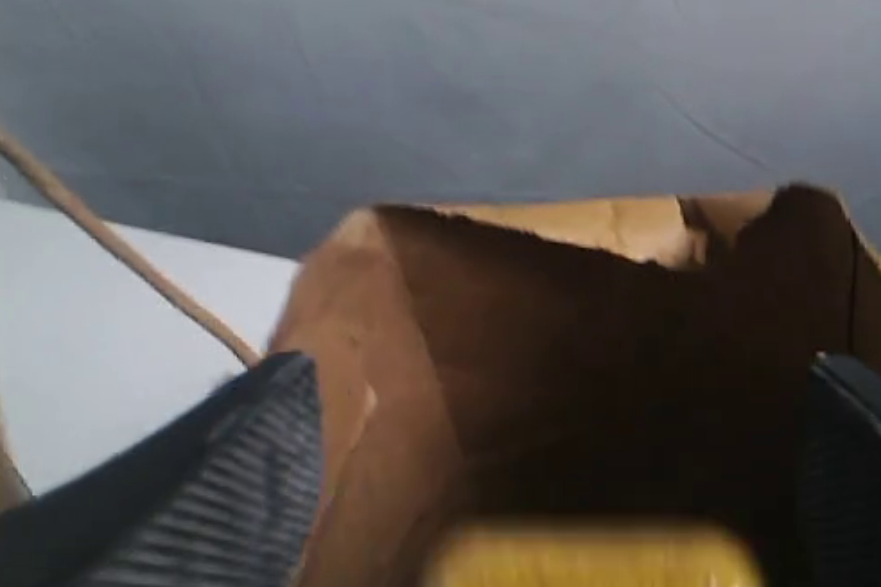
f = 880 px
**tool tip to the brown paper bag at (x=567, y=341), distance please
a) 5.5 centimetres
b) 33.9 centimetres
c) 18.5 centimetres
d) 10.0 centimetres**
c) 18.5 centimetres

